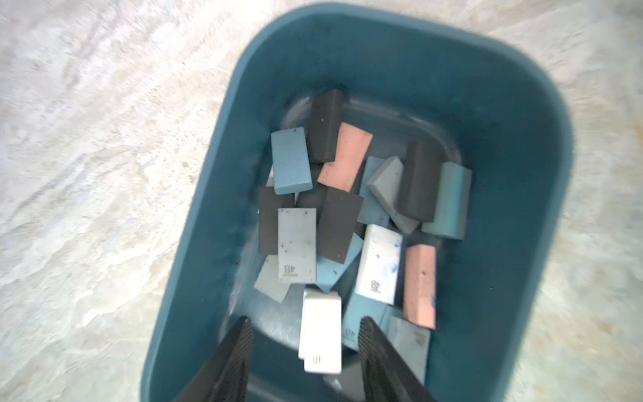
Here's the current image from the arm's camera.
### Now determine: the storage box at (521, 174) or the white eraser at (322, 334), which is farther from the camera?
white eraser

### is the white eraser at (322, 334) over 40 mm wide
no

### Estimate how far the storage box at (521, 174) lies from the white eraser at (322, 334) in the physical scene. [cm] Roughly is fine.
14

